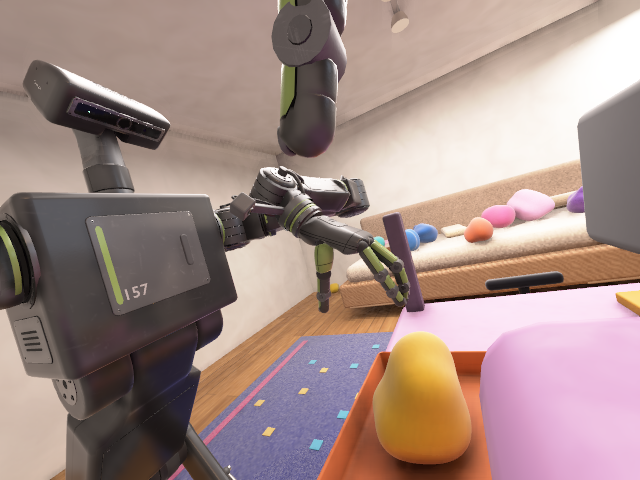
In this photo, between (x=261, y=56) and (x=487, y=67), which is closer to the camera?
(x=261, y=56)

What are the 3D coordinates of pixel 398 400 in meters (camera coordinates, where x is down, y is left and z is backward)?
(0.186, -0.091, -0.297)

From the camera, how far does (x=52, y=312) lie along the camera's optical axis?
12.02 inches

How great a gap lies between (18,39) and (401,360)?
105.00 inches

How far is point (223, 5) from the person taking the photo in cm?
168.9

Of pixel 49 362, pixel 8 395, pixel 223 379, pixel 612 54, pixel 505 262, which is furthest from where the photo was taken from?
pixel 612 54

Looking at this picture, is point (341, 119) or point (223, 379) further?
point (341, 119)

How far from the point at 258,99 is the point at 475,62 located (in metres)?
2.821

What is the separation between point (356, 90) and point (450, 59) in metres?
1.179

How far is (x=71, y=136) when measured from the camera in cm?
217.6

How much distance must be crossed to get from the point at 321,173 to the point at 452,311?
13.286 feet

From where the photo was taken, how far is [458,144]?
352.0 cm

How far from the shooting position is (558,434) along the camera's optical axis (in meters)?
0.063

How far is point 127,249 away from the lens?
1.262ft

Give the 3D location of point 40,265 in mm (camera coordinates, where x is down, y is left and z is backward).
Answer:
(30, 332, -304)

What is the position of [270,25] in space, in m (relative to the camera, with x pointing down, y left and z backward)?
(-1.627, 0.375, -1.942)

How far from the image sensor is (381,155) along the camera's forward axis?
3993mm

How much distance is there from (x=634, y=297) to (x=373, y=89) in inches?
139.39

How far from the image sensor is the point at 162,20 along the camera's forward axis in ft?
5.505

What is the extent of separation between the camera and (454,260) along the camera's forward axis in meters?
2.431

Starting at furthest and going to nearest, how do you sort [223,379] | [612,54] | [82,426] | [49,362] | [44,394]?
[612,54], [223,379], [44,394], [82,426], [49,362]

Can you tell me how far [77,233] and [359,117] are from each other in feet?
14.082

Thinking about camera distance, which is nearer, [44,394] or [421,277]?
[44,394]
